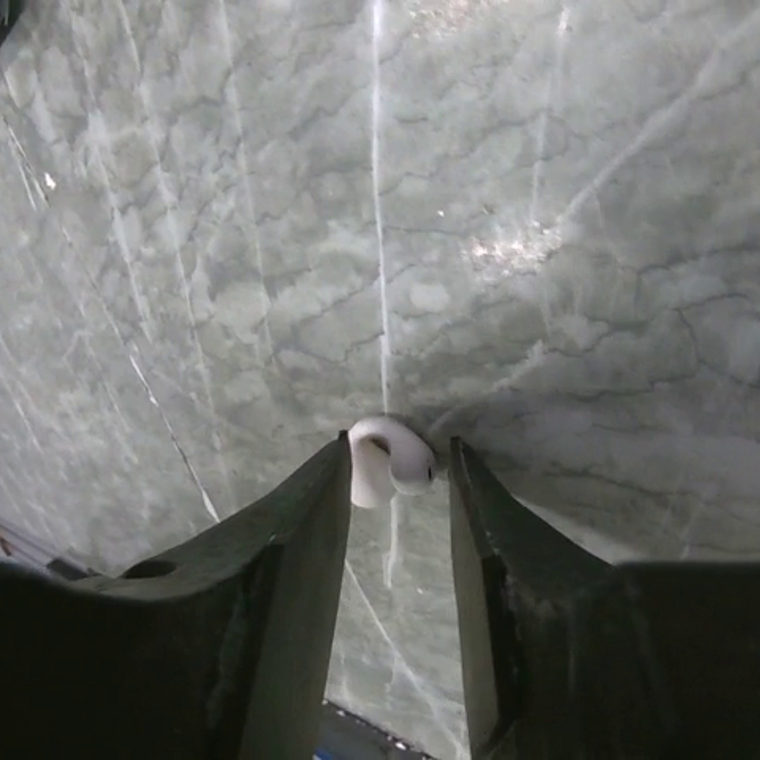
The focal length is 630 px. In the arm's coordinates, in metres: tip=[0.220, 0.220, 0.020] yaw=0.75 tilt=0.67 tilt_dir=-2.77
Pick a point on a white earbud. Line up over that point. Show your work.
White earbud: at (390, 458)
Where the gripper would land: (414, 440)
Gap right in the picture: about -0.006 m
Gap up in the picture: about -0.008 m
Picture right, in the arm's axes = (cos(yaw), sin(yaw)) = (cos(0.75), sin(0.75)) = (0.732, 0.682)
Picture up, in the arm's axes = (-sin(yaw), cos(yaw)) = (-0.682, 0.732)
Move = gap right * picture right + gap up * picture up = -0.006 * (0.732, 0.682) + (-0.008) * (-0.682, 0.732) = (0.001, -0.010) m
Target = tip + move = (0.220, 0.220) + (0.001, -0.010) = (0.221, 0.210) m
Distance to move = sqrt(0.001^2 + (-0.010)^2) = 0.010 m
Already lined up (within 0.02 m)? 0.010 < 0.02, so yes
